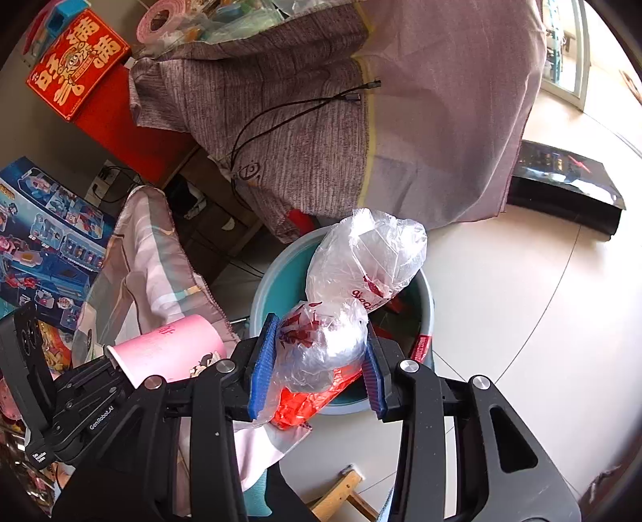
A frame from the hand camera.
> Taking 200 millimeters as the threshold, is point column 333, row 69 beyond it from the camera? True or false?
True
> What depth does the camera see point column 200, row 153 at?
567 millimeters
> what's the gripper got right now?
a crumpled clear plastic bag with red printing
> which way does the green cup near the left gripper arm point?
the cup is pink, not green
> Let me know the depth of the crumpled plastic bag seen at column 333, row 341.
92 millimeters
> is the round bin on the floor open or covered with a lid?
open, no lid on
